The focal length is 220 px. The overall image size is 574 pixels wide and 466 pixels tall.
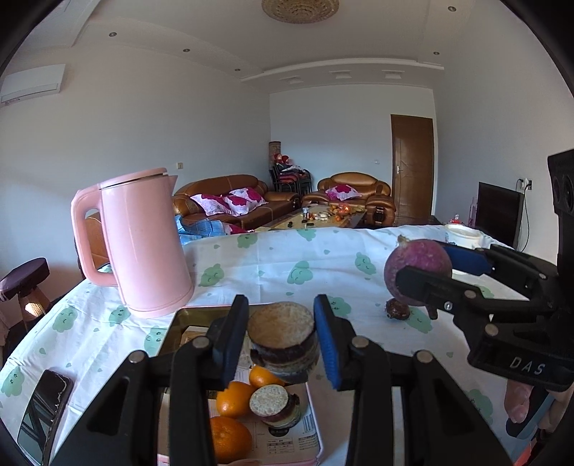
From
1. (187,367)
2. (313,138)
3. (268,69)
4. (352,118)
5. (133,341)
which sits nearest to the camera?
(187,367)

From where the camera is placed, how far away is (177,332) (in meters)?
0.24

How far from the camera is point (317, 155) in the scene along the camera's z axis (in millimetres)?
4230

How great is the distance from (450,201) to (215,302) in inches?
155.06

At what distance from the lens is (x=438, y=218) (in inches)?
133.97

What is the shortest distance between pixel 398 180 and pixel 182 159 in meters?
3.85

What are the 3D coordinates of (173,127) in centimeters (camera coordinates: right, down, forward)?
(-143.0, -157.4, 237.1)

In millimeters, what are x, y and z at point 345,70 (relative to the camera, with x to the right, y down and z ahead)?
(1149, -3102, 2845)

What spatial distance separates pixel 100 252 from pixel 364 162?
14.261 feet

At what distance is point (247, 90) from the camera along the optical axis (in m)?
3.53

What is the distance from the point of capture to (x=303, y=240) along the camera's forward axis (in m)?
0.48

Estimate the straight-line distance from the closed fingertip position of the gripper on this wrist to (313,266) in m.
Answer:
0.32

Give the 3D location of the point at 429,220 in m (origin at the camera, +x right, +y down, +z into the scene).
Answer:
(3.007, -0.505, 3.682)

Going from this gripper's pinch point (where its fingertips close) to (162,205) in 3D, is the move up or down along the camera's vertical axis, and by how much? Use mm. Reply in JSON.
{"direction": "up", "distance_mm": 96}

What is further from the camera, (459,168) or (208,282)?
(459,168)

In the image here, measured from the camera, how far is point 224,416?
0.473ft

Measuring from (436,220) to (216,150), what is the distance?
4.23 metres

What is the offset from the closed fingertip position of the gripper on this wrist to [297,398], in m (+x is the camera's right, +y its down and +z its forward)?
(0.015, 0.101, 0.029)

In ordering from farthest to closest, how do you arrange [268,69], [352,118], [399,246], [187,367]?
[352,118], [268,69], [399,246], [187,367]

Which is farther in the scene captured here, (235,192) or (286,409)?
(235,192)

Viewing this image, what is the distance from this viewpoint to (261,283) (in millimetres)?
407

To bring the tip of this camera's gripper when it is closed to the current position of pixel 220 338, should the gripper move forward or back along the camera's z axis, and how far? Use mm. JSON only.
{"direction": "back", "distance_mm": 49}

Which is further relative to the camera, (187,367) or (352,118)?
(352,118)

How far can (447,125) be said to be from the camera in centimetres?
251.0

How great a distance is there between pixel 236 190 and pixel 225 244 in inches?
110.02

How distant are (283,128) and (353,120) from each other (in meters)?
1.55

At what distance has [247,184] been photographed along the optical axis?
3488 millimetres
